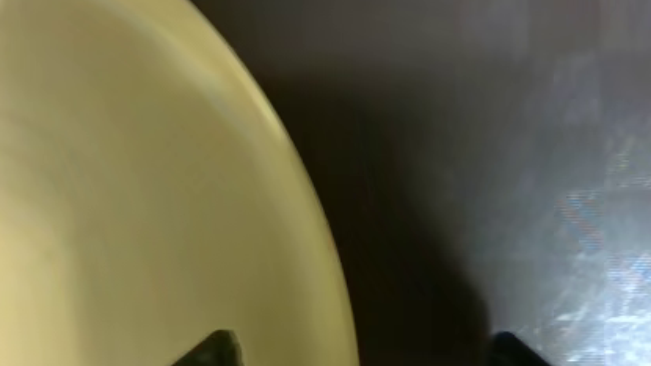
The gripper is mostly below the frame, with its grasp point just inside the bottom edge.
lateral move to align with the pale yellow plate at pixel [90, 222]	left: 55 mm
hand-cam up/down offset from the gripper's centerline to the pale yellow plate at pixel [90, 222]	up: 17 mm
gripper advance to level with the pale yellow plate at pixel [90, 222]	21 mm
